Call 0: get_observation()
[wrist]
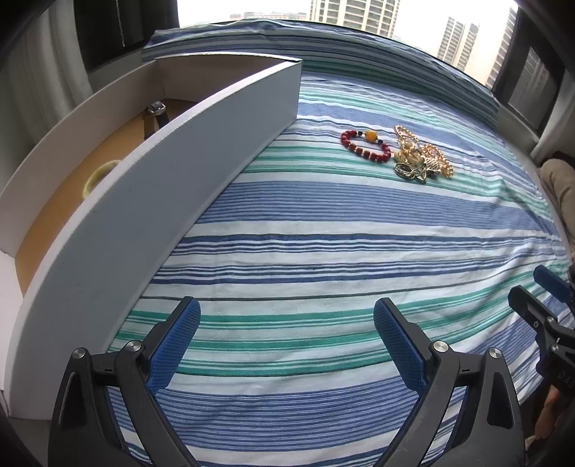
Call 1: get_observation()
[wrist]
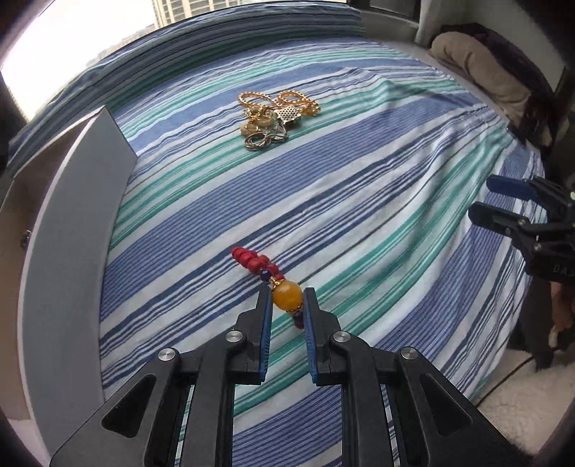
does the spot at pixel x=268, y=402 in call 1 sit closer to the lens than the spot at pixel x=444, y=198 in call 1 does yes
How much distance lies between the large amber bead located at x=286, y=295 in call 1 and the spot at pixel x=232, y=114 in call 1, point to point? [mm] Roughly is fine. ~271 mm
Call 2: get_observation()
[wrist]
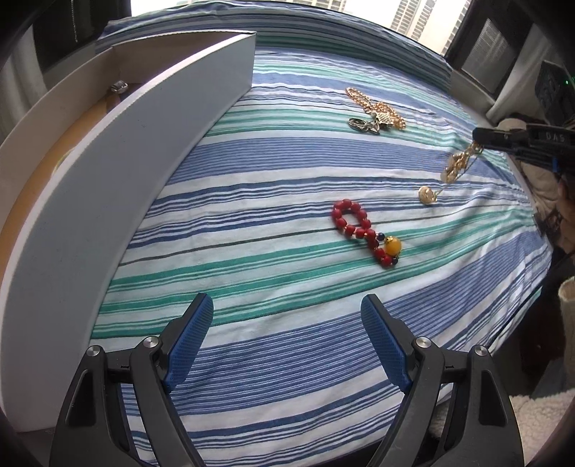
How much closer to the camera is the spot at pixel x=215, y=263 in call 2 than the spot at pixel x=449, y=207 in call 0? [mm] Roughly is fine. 73 mm
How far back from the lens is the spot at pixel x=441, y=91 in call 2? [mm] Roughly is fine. ~556 mm
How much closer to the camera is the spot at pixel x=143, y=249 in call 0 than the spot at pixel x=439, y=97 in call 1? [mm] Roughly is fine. 167 mm
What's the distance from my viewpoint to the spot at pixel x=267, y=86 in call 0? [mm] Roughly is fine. ~196 mm
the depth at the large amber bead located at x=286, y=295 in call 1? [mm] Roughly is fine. ~123 mm
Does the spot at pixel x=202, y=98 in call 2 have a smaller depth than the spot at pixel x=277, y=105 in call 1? yes
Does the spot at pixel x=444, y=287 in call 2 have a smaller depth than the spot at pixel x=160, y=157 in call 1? yes
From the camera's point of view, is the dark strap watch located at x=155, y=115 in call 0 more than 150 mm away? yes
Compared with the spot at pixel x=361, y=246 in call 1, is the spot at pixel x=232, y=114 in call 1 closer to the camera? no
